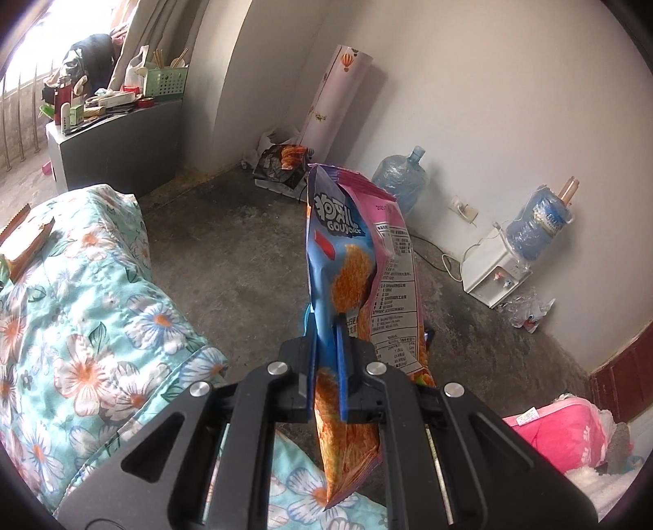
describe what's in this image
A black gripper holds a colorful snack packet upright in a room with a floral-covered bed on the left, a cluttered grey cabinet by the window, and water bottles along the wall.
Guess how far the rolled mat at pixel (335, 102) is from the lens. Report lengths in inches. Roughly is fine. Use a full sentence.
The range from the camera to the rolled mat at pixel (335, 102) is 42 inches.
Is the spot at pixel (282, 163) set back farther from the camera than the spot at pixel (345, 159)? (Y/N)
N.
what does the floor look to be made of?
bare concrete or cement
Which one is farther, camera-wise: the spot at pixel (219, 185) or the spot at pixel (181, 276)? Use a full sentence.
Depth comparison of the spot at pixel (219, 185) and the spot at pixel (181, 276): the farther is the spot at pixel (219, 185).
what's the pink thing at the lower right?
a pink bag
